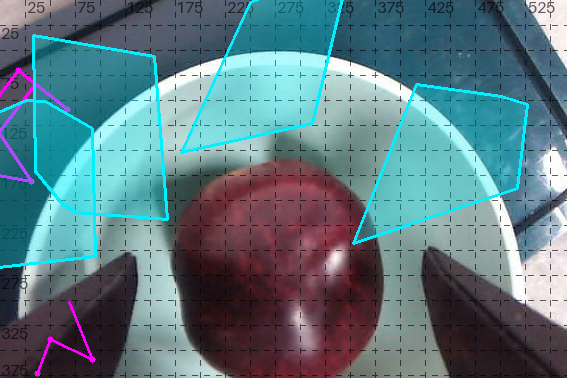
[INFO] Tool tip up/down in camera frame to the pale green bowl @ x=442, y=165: up
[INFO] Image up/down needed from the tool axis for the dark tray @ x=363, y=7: up
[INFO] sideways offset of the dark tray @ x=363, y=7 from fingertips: right 1.2 inches
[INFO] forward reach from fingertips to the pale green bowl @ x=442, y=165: 1.4 inches
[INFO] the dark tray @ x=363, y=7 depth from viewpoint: 7.8 inches
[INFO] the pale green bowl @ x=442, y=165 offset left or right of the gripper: right 1.9 inches
